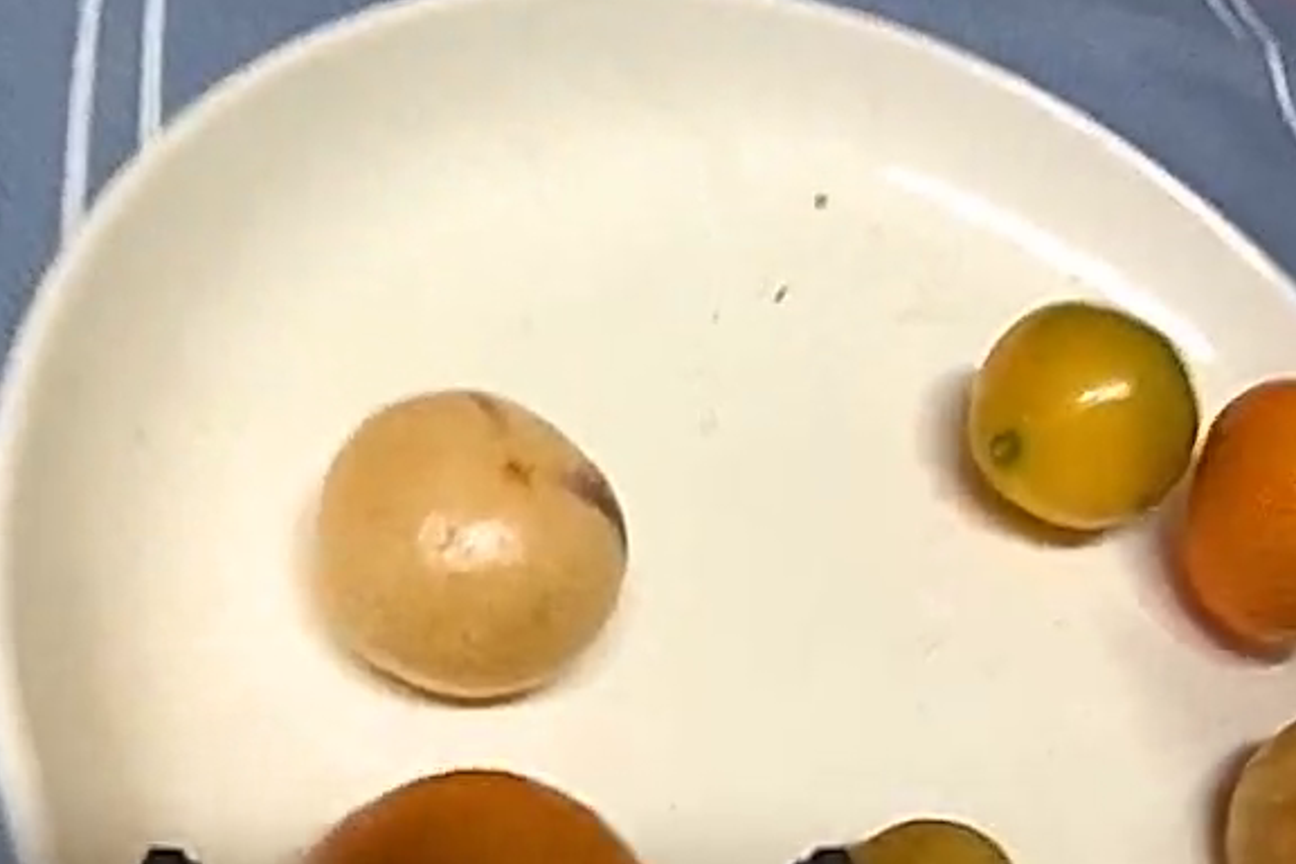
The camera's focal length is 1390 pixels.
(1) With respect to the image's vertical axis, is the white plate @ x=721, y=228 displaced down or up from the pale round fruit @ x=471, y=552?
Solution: Up
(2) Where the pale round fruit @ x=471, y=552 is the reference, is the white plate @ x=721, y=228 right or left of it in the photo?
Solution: Right
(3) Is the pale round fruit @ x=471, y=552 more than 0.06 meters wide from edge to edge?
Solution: No
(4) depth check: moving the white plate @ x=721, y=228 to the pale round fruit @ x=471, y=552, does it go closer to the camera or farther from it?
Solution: Closer
